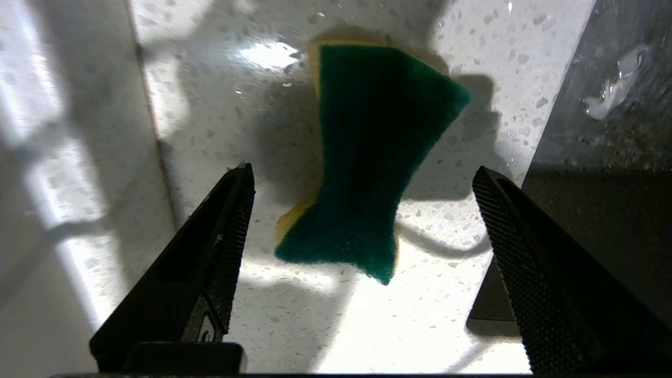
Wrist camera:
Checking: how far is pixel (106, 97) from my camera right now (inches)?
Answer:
4.4 inches
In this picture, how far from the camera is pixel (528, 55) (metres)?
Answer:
0.126 metres
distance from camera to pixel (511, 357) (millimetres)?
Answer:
215 millimetres
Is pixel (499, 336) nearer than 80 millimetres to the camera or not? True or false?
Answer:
false
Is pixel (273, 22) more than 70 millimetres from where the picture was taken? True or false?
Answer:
true
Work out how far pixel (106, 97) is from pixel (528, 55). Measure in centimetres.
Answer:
14.9 centimetres
